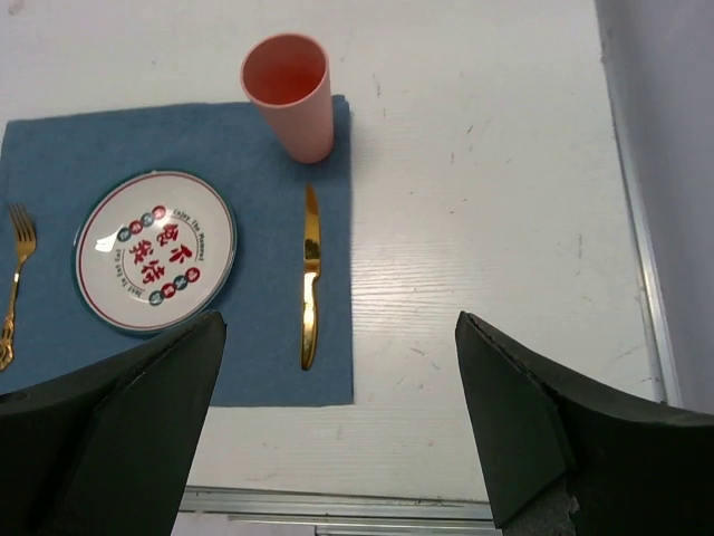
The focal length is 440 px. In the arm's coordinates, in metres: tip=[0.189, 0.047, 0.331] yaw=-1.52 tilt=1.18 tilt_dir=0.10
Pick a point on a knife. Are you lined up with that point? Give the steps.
Knife: at (310, 251)
Where the gripper would land, going straight down: (387, 378)
Offset right in the image ~ -0.084 m
Offset up in the image ~ 0.138 m
Image right, in the arm's axes = (cos(yaw), sin(yaw)) = (cos(-1.52), sin(-1.52)) = (0.051, -0.999)
Image up, in the arm's axes = (-sin(yaw), cos(yaw)) = (0.999, 0.051)
Move = offset right * image right + offset up * image up = -0.084 * (0.051, -0.999) + 0.138 * (0.999, 0.051) = (0.134, 0.091) m
New position = tip + move = (0.189, 0.047) + (0.134, 0.091) = (0.323, 0.138) m
Length of the move = sqrt(0.134**2 + 0.091**2) = 0.162 m
Lined up (within 0.02 m)? 0.162 >= 0.02, so no
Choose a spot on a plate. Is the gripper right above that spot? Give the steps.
Plate: at (154, 246)
Where the gripper would land, going straight down: (387, 378)
Offset right in the image ~ -0.275 m
Offset up in the image ~ 0.151 m
Image right, in the arm's axes = (cos(yaw), sin(yaw)) = (cos(-1.52), sin(-1.52)) = (0.051, -0.999)
Image up, in the arm's axes = (-sin(yaw), cos(yaw)) = (0.999, 0.051)
Move = offset right * image right + offset up * image up = -0.275 * (0.051, -0.999) + 0.151 * (0.999, 0.051) = (0.137, 0.282) m
New position = tip + move = (0.189, 0.047) + (0.137, 0.282) = (0.326, 0.329) m
Length of the move = sqrt(0.137**2 + 0.282**2) = 0.314 m
Lined up (within 0.02 m)? 0.314 >= 0.02, so no
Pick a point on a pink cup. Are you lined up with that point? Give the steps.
Pink cup: at (283, 72)
Where the gripper would land, going straight down: (387, 378)
Offset right in the image ~ -0.100 m
Offset up in the image ~ 0.310 m
Image right, in the arm's axes = (cos(yaw), sin(yaw)) = (cos(-1.52), sin(-1.52)) = (0.051, -0.999)
Image up, in the arm's axes = (-sin(yaw), cos(yaw)) = (0.999, 0.051)
Move = offset right * image right + offset up * image up = -0.100 * (0.051, -0.999) + 0.310 * (0.999, 0.051) = (0.305, 0.116) m
New position = tip + move = (0.189, 0.047) + (0.305, 0.116) = (0.494, 0.163) m
Length of the move = sqrt(0.305**2 + 0.116**2) = 0.326 m
Lined up (within 0.02 m)? 0.326 >= 0.02, so no
